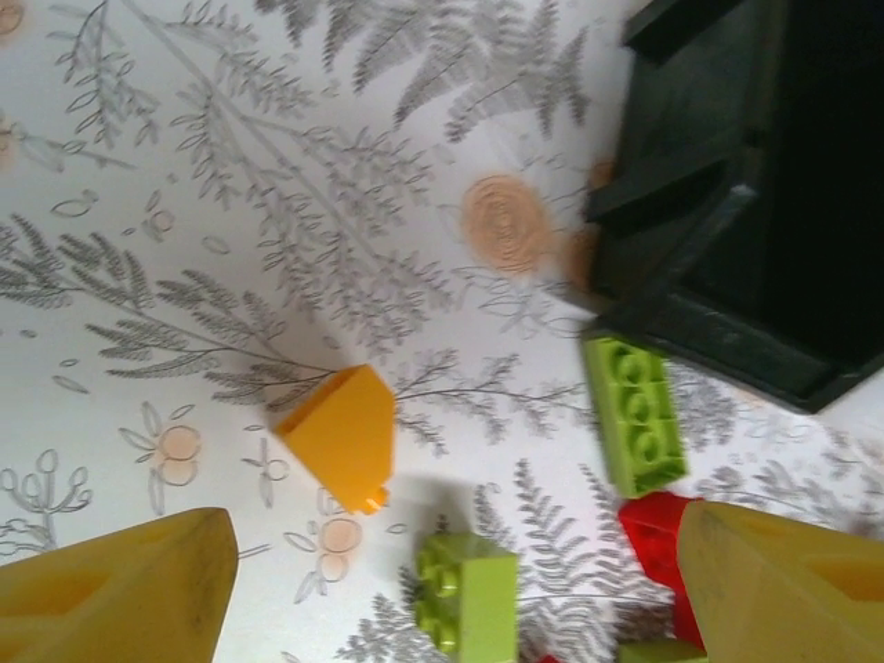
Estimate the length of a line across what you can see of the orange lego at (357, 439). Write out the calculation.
Physical size ≈ 2.9 cm
Opposite edges: (316, 478), (394, 406)
Size in pixels = √((394 - 316)² + (478 - 406)²) = 106 px
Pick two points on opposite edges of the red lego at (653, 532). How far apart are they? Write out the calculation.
Physical size ≈ 3.6 cm
Opposite edges: (649, 577), (658, 492)
Size in pixels = √((658 - 649)² + (577 - 492)²) = 85 px
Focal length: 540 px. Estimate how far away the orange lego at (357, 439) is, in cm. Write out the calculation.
Depth = focal length × physical size / size in pixels = 540 × 2.9 / 106 = 14.8 cm
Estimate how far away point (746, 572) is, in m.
0.073
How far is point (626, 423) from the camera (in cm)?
21.7
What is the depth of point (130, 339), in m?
0.157
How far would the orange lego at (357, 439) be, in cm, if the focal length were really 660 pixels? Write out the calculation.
Depth = focal length × physical size / size in pixels = 660 × 2.9 / 106 = 18.1 cm
